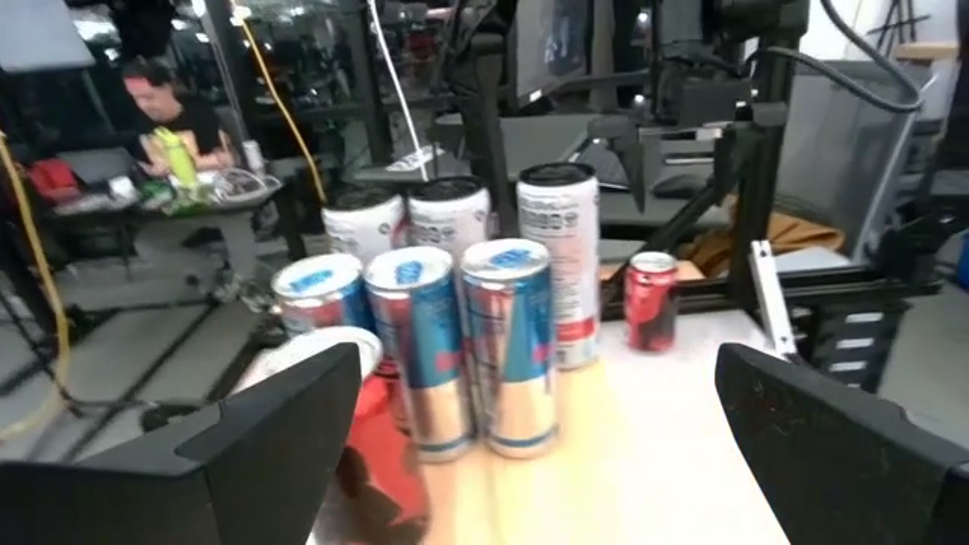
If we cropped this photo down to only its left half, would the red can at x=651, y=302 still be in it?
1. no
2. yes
1
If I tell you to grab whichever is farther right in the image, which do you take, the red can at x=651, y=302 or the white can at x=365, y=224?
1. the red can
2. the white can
1
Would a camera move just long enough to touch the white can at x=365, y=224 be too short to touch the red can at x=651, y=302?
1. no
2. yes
2
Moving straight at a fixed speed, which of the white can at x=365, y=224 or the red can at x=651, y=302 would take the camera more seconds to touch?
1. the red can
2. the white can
1
